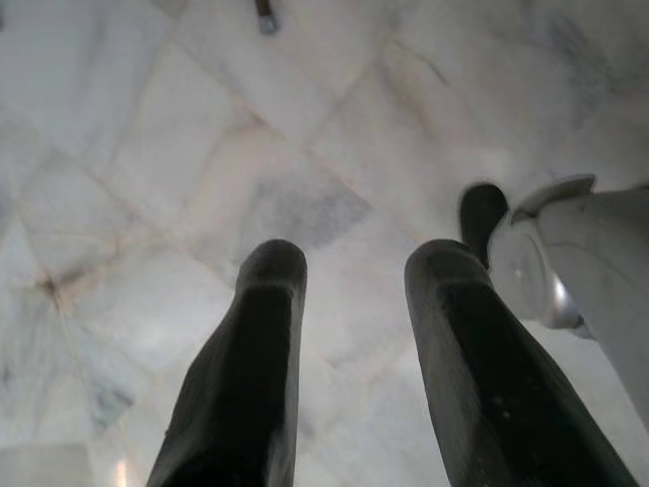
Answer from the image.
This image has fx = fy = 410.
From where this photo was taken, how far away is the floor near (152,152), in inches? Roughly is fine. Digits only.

24

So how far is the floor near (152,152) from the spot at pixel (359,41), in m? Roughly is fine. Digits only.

0.34

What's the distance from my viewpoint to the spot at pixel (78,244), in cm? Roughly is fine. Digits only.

66

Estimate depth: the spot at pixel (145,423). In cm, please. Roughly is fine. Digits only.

69

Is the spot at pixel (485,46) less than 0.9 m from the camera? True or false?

true

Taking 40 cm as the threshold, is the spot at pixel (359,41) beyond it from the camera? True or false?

true

